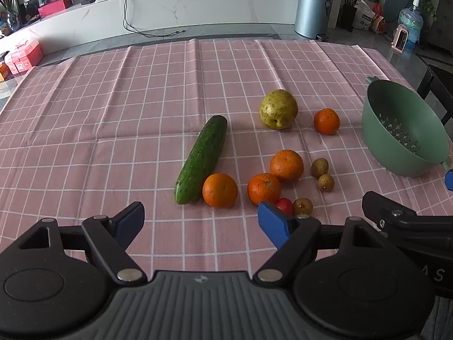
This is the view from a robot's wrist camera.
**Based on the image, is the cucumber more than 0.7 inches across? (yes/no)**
Yes

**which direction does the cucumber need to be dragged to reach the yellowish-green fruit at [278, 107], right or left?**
Right

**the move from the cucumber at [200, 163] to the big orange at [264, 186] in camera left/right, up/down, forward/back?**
Right by 3.1 inches, down by 1.1 inches, back by 1.1 inches

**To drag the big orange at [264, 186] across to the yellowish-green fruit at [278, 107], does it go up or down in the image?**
Up

